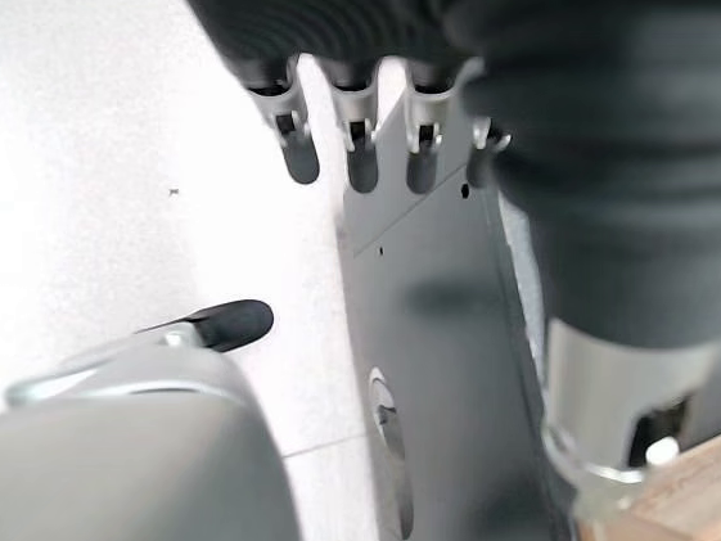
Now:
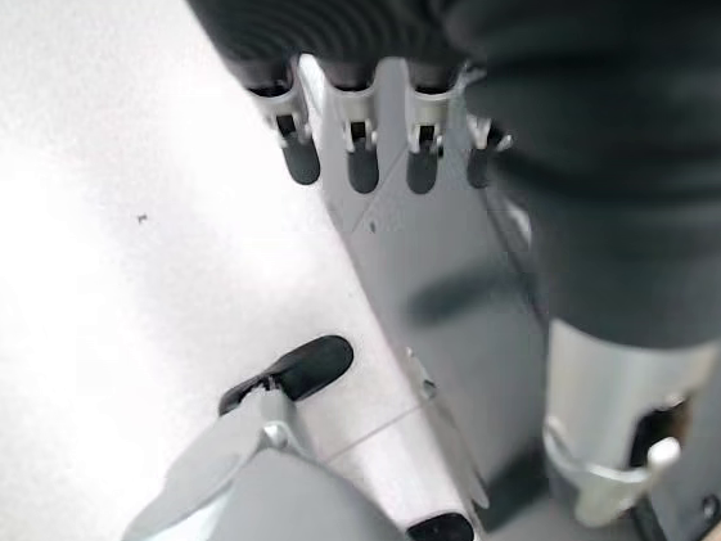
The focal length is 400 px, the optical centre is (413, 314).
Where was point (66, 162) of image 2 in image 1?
[124, 125]
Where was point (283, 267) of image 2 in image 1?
[282, 272]
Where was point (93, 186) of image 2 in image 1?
[140, 152]
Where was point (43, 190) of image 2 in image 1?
[94, 141]
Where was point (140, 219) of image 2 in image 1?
[172, 192]
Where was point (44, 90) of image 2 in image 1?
[129, 63]
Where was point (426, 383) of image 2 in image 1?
[383, 409]
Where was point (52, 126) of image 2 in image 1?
[124, 93]
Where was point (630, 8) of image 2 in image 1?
on the gripper
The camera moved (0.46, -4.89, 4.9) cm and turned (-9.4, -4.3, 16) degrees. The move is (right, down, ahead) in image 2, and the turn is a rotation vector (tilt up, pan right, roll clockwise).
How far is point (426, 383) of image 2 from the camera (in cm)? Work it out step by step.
In image 1: (383, 409)
Lens distortion: small
With the camera's turn undone = (383, 409) rotated by (9.4, 4.3, -16) degrees = (431, 343)
Disparity in y = 343 − 383 = -40 px
Pixels from centre = 343 − 314 = 29 px
Depth = (focal length × move down − pixels from centre × move ahead) ÷ disparity = (400 × (-4.89) − 29 × 4.9) ÷ (-40) = (-1956 − 142.1) ÷ (-40) = -2098.1 ÷ (-40) = 52.5 cm
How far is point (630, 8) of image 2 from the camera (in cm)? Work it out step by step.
In image 1: it moves with the camera, so can't triangulate
Estimated depth ≈ 4.2 cm
